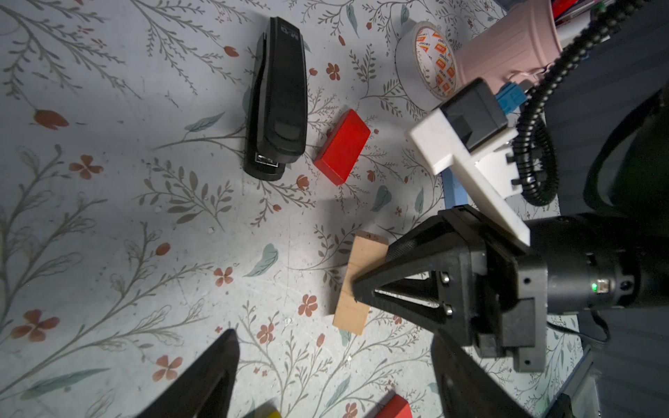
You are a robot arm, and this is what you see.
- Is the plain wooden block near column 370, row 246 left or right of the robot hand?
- right
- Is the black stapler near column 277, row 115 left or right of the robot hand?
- left
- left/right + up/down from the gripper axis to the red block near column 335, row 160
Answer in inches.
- right: 0.1 inches / up: 1.3 inches
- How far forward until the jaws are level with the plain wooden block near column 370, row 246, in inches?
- about 3.0 inches
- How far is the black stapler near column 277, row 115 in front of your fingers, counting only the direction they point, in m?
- about 0.087 meters
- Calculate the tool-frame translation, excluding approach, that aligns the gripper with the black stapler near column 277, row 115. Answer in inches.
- left: 1.3 inches / up: 2.8 inches
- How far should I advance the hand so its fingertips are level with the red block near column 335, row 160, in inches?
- about 5.1 inches
